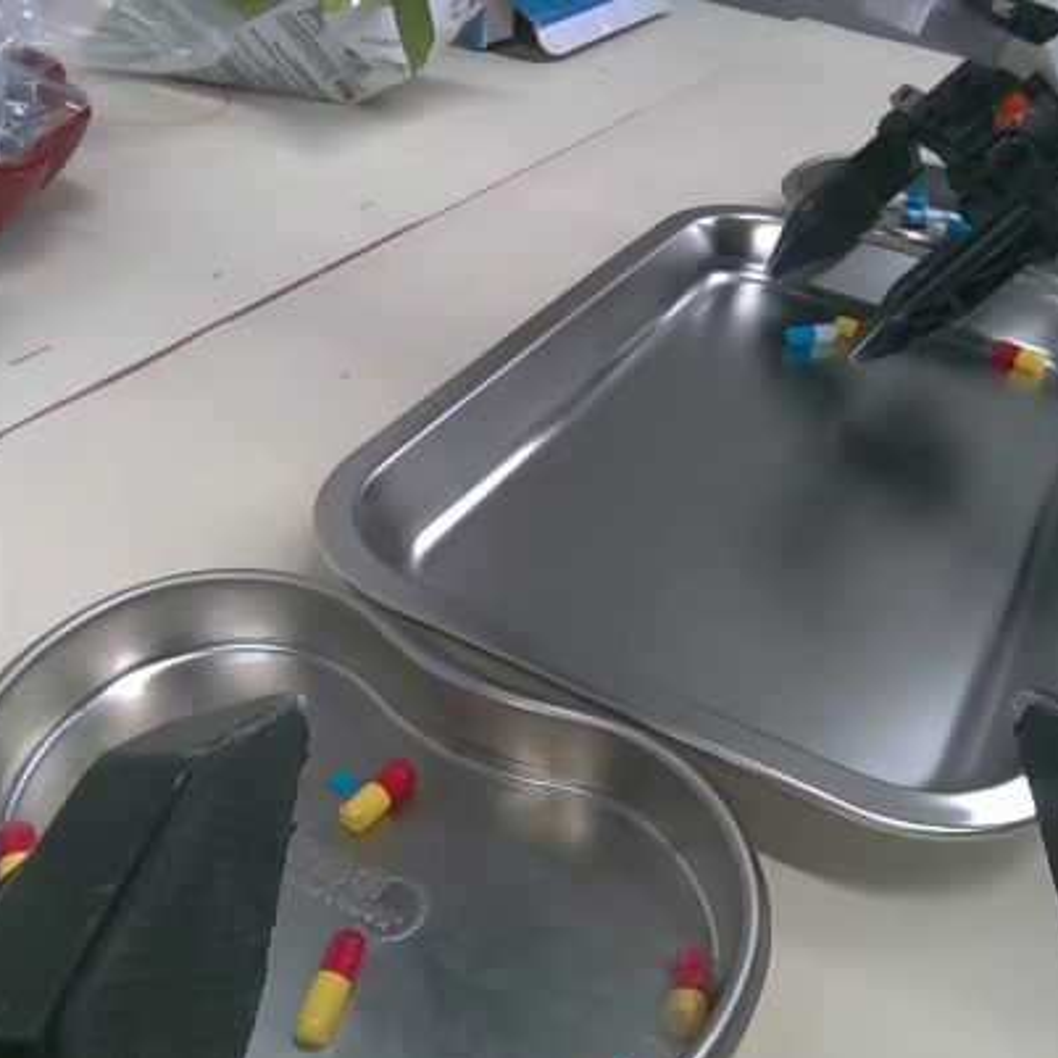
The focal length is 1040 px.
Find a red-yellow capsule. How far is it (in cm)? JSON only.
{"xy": [346, 954], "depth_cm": 20.7}
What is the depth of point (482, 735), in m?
0.25
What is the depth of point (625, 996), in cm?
20.7
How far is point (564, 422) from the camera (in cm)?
36.3
